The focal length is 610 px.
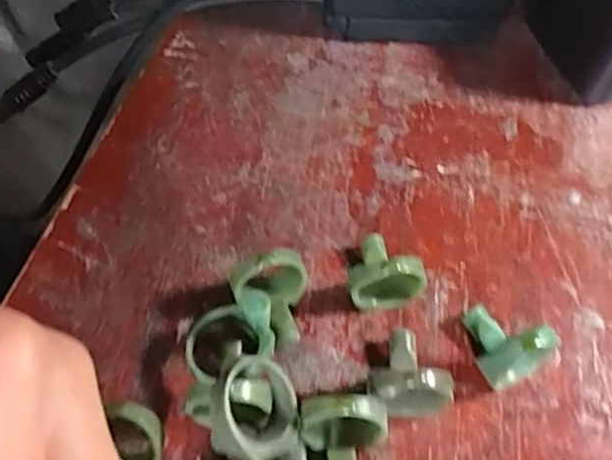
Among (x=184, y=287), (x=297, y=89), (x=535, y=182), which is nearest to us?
(x=184, y=287)

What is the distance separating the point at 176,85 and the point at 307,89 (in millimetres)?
55

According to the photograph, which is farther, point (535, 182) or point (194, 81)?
point (194, 81)

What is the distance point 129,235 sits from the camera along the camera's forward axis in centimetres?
21.5

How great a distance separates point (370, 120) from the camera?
0.242 meters

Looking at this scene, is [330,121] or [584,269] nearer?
[584,269]

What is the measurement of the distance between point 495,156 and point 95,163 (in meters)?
0.154

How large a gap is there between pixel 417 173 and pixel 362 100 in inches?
1.59

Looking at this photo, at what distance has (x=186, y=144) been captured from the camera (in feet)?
0.775

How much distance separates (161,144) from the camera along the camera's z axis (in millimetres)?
235

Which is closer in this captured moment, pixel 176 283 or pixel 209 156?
pixel 176 283

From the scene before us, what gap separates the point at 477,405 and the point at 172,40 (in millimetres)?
191

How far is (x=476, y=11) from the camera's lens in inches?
9.96

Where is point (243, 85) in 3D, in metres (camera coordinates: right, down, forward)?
(-0.026, -0.060, 0.251)

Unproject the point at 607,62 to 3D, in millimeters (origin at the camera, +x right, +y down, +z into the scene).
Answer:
(117, -65, 236)

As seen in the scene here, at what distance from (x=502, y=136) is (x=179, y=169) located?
127 millimetres

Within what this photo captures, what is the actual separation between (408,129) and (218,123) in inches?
3.01

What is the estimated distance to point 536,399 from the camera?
19.0 cm

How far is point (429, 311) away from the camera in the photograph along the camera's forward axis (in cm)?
20.5

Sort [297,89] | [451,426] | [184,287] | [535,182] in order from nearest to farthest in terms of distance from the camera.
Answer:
[451,426] < [184,287] < [535,182] < [297,89]

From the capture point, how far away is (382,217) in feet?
0.726

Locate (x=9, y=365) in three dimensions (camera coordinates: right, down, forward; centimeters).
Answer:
(-5.2, 2.3, 10.7)

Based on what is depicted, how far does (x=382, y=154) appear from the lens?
23.5 centimetres
